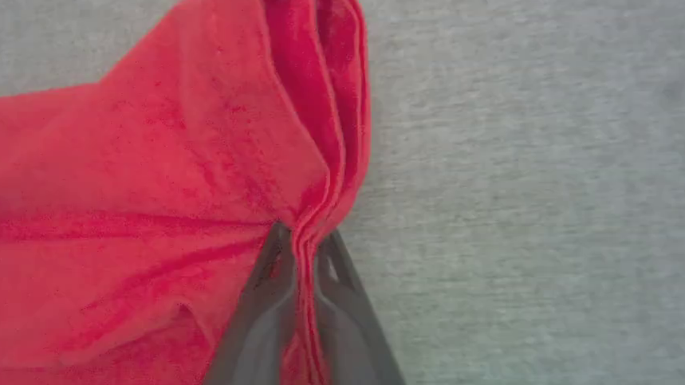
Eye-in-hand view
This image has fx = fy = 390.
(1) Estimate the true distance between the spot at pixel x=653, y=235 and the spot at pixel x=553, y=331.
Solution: Around 0.034m.
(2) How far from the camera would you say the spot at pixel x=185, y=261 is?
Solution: Around 0.107m.
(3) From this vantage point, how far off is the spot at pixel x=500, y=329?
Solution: Around 0.102m.
